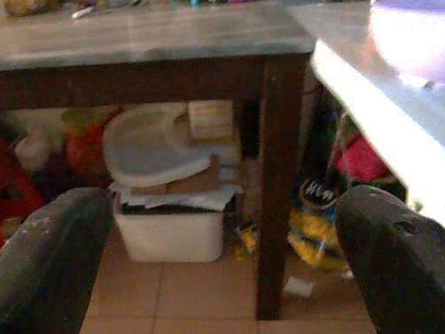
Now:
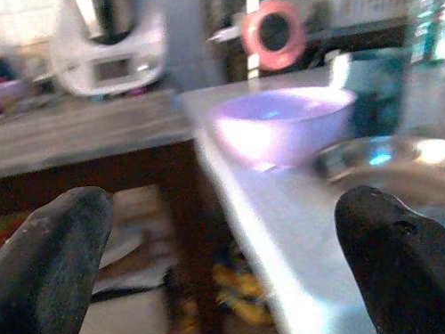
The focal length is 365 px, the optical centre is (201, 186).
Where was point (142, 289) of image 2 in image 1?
[207, 209]
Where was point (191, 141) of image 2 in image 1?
[309, 53]
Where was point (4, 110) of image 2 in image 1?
[96, 3]
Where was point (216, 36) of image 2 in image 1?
out of view
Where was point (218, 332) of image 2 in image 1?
[276, 266]
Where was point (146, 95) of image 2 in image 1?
[246, 4]
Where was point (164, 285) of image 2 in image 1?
[225, 211]
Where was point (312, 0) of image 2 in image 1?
out of view
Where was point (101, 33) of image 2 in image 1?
out of view
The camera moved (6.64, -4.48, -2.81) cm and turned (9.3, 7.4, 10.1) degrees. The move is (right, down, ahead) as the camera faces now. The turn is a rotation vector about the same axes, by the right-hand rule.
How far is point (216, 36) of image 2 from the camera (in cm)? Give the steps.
Match in image 1: out of view, so can't triangulate
Depth by eye ≈ 92.1 cm
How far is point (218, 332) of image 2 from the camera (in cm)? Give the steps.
Match in image 1: (276, 266)
Lens distortion: small
Corrected for the turn = (276, 266) rotated by (-9.3, -7.4, -10.1) degrees = (249, 317)
Disparity in x = 249 - 218 = 31 px
Pixels from centre = 249 - 201 = 48 px
Depth = (focal length · move right - pixels from centre · move ahead) / disparity = (365 · 6.64 - 48 · (-2.81)) / 31 = (2423.6 - (-134.88)) / 31 = 2558.48 / 31 = 82.5 cm
